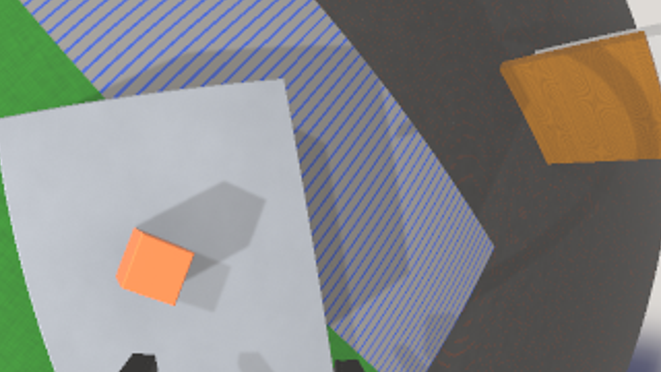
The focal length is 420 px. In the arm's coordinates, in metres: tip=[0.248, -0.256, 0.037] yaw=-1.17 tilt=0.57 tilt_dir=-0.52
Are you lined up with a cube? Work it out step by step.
Cube: pixel (153, 267)
Going straight down, the gripper lands at: (185, 310)
Gap right in the picture: about -0.022 m
Gap up in the picture: about 0.030 m
Picture right, in the arm's axes = (cos(yaw), sin(yaw)) = (cos(-1.17), sin(-1.17)) = (0.390, -0.921)
Picture up, in the arm's axes = (-sin(yaw), cos(yaw)) = (0.921, 0.390)
Move = gap right * picture right + gap up * picture up = -0.022 * (0.390, -0.921) + 0.030 * (0.921, 0.390) = (0.019, 0.032) m
Target = tip + move = (0.248, -0.256) + (0.019, 0.032) = (0.267, -0.224) m
Distance to move = sqrt(0.019^2 + 0.032^2) = 0.037 m
Lined up (within 0.02 m)? 0.037 >= 0.02, so no
